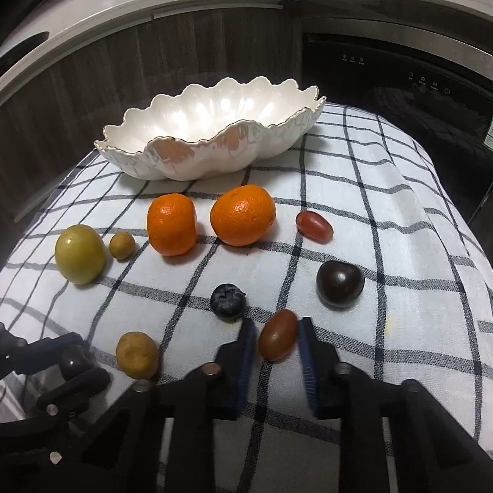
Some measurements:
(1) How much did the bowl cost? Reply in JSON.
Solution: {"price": null, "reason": "can't tell from the photo"}
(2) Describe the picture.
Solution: A black gripper reaches toward small fruits scattered on a white checked cloth, with a scalloped white bowl behind them.
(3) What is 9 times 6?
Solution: 54
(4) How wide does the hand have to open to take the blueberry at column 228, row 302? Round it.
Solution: 2 centimetres.
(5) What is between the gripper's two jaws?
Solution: A small reddish-brown oval fruit
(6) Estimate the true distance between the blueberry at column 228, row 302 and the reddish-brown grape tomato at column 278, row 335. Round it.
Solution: 4 centimetres.
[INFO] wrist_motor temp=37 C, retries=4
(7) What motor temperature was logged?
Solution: 37 C
